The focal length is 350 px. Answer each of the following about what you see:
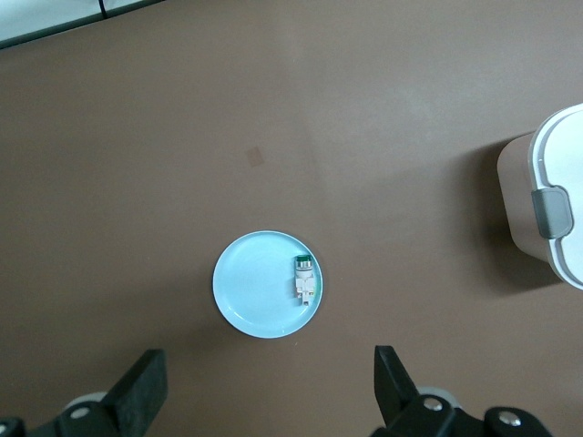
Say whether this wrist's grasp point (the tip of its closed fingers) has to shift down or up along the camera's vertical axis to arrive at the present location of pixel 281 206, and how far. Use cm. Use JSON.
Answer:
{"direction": "up", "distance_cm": 9.0}

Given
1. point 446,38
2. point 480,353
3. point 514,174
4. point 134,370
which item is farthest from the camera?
point 480,353

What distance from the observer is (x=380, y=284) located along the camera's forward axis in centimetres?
60.1

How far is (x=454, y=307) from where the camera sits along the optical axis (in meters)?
0.602

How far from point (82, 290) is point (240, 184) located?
338mm

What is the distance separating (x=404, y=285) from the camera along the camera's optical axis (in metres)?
0.601

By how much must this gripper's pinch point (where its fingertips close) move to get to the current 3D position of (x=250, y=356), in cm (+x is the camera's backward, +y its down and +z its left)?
(-45.4, 17.3, 6.8)

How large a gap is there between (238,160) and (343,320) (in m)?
0.326

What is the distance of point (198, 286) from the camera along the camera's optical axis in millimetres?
609

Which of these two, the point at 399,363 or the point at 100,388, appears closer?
the point at 399,363

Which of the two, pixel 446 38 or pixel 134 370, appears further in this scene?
pixel 446 38

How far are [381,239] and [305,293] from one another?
0.512ft

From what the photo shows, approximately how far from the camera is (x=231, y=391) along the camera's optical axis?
0.624 metres

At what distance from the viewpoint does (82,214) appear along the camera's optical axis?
60.3 centimetres

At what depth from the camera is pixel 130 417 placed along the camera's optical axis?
0.386 feet

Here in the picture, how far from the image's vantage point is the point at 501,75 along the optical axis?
1.861 ft

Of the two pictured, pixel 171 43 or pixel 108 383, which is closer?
pixel 171 43

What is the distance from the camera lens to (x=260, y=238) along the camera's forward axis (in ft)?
1.954

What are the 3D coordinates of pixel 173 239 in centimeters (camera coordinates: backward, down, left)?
(-60.3, 3.0, 20.7)

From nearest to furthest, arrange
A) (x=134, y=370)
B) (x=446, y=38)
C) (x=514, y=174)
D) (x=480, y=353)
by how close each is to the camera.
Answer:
(x=134, y=370), (x=514, y=174), (x=446, y=38), (x=480, y=353)

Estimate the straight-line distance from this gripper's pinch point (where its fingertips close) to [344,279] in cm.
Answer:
45.0

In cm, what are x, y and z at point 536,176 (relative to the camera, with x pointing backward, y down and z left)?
(-44.3, -5.9, -30.7)

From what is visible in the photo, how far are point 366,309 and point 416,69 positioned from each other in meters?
0.406

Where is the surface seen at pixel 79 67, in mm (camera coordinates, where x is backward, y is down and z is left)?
(-581, -257, 357)

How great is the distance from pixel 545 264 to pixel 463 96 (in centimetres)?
31.4

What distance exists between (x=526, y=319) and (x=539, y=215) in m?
0.247

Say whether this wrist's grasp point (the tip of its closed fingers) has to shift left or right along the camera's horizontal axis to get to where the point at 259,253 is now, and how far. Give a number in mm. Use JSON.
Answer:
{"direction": "left", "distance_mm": 50}
